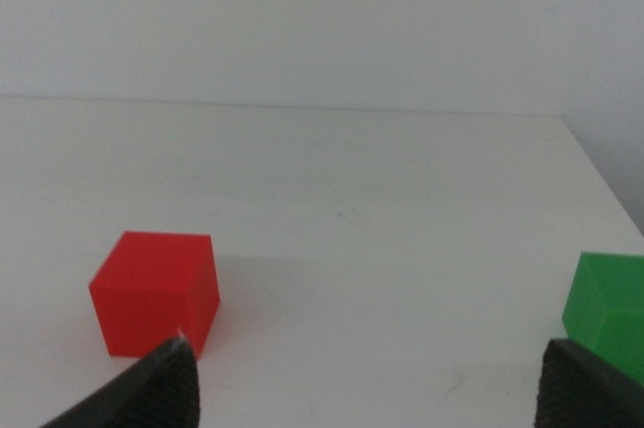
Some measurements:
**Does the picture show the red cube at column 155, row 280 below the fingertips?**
No.

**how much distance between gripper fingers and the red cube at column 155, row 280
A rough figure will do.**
Around 20 centimetres to the red cube at column 155, row 280.

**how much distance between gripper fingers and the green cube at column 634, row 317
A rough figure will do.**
Around 22 centimetres to the green cube at column 634, row 317.

